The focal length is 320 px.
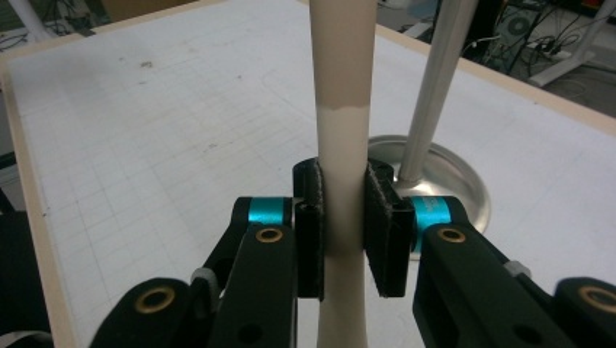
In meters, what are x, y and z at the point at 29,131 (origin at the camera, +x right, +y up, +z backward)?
(-0.333, 0.050, -0.375)

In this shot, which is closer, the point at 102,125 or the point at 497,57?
the point at 102,125

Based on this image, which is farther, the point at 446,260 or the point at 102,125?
the point at 102,125

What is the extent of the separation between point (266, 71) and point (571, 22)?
8.301 ft

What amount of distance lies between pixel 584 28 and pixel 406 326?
8.619 feet

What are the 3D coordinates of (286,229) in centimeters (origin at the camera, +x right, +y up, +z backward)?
(-0.5, -1.3, -7.1)

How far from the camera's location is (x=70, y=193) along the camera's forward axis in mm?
303

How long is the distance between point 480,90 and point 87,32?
2.259 feet

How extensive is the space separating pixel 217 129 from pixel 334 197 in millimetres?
298

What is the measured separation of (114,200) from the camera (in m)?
0.293

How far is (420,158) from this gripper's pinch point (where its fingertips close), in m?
0.169

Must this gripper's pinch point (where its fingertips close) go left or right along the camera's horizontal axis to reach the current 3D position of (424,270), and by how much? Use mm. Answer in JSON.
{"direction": "right", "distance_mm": 17}

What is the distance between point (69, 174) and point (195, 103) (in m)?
0.158

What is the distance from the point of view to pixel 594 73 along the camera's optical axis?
64.15 inches

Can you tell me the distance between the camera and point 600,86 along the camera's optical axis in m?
1.545

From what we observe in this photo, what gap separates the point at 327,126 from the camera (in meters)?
0.082

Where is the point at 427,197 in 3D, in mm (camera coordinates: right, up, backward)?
(32, -7, -84)

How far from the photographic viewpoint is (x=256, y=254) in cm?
6.3

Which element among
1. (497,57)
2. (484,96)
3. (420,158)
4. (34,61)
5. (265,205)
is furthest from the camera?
(497,57)

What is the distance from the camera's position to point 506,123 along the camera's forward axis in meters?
0.357

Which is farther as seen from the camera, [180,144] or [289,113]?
[289,113]

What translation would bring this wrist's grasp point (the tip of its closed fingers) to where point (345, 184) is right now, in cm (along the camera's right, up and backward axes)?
(0.2, 0.3, 2.3)

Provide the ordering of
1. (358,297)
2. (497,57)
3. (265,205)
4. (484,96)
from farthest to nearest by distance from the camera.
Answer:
(497,57)
(484,96)
(358,297)
(265,205)

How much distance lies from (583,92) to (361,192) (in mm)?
1982

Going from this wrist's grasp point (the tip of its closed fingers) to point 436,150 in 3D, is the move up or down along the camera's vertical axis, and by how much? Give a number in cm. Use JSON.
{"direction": "up", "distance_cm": 3.0}

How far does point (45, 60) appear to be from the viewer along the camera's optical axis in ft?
1.652

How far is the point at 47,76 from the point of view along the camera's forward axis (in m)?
0.466
